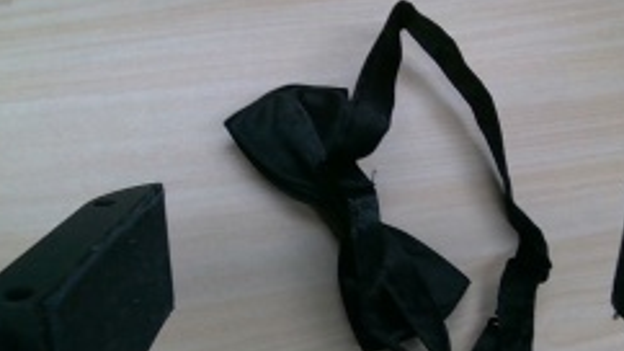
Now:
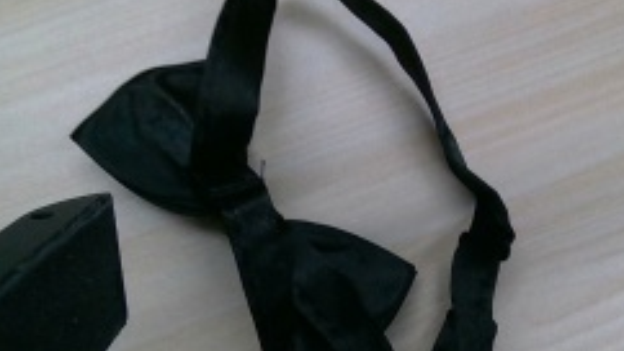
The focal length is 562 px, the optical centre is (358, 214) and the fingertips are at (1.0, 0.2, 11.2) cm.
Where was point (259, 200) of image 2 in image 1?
[372, 197]
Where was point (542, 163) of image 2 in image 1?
[572, 221]
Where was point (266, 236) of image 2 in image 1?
[374, 225]
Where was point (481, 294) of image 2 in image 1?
[526, 302]
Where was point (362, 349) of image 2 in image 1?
[430, 327]
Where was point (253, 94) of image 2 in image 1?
[386, 117]
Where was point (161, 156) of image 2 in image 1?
[290, 151]
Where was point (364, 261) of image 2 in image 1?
[432, 266]
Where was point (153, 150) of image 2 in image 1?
[284, 146]
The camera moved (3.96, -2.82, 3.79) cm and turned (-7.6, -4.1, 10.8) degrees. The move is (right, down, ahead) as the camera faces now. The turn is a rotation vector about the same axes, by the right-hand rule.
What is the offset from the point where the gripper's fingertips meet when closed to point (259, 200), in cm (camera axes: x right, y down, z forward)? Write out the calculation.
Same point in image 1: (372, 197)
Lens distortion: small
Without the rotation = (372, 197) rotated by (7.6, 4.1, -10.8) degrees = (402, 116)
Shift in x = 402 − 259 = 143 px
Pixels from centre = 402 − 358 = 44 px
Depth = (focal length × move right − pixels from centre × move ahead) / shift = (562 × 3.96 − 44 × 3.79) / 143 = (2225.52 − 166.76) / 143 = 2058.76 / 143 = 14.4 cm
Right of the camera = (x − centre x) × depth / focal length = (259 − 358) × 14.4 / 562 = -2.5 cm
Down from the camera = (y − centre y) × depth / focal length = (200 − 214) × 14.4 / 562 = -0.4 cm
From the fingertips = (right, down, depth) − fingertips = (-2.5, -0.4, 14.4) − (1.0, 0.2, 11.2) = (-3.5, -0.6, 3.2) cm
Is that point where the fingertips would close? no
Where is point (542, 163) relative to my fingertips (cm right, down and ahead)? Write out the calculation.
Same point in image 1: (572, 221)
Lens distortion: small
Without the rotation = (572, 221) rotated by (7.6, 4.1, -10.8) degrees = (612, 100)
Shift in x = 612 − 542 = 70 px
Pixels from centre = 612 − 358 = 254 px
Depth = (focal length × move right − pixels from centre × move ahead) / shift = (562 × 3.96 − 254 × 3.79) / 70 = (2225.52 − 962.66) / 70 = 1262.86 / 70 = 18.0 cm
Right of the camera = (x − centre x) × depth / focal length = (542 − 358) × 18.0 / 562 = 5.9 cm
Down from the camera = (y − centre y) × depth / focal length = (163 − 214) × 18.0 / 562 = -1.6 cm
From the fingertips = (right, down, depth) − fingertips = (5.9, -1.6, 18.0) − (1.0, 0.2, 11.2) = (4.9, -1.8, 6.8) cm
Is that point where the fingertips would close? no
